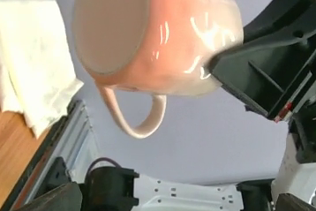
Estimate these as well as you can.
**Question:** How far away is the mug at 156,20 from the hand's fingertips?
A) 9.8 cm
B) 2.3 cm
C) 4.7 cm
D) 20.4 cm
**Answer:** A

